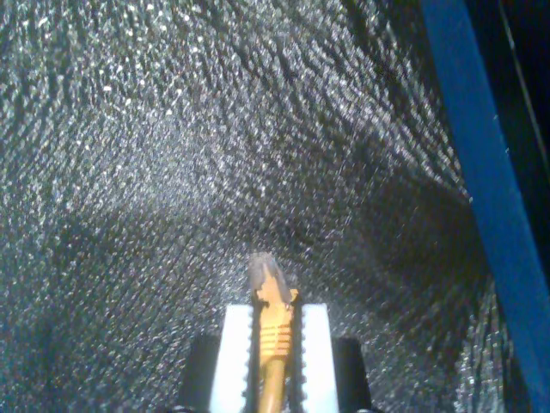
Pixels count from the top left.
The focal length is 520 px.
Compute the depth of pixel 82,177 in camera coordinates. In cm, please. Answer: 37.1
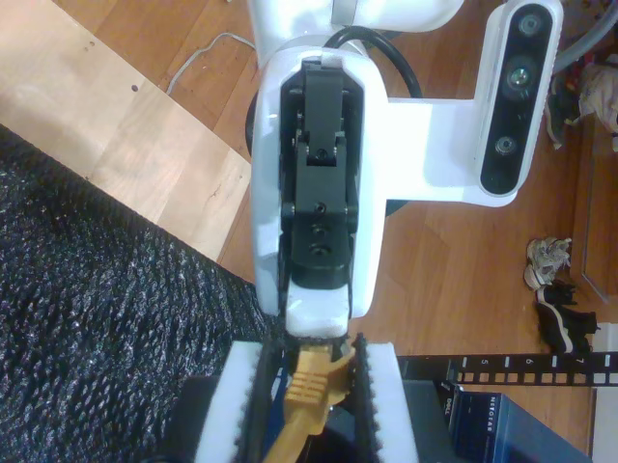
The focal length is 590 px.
Compute the depth of pixel 531,331 in camera coordinates. In cm, please. Answer: 321.5
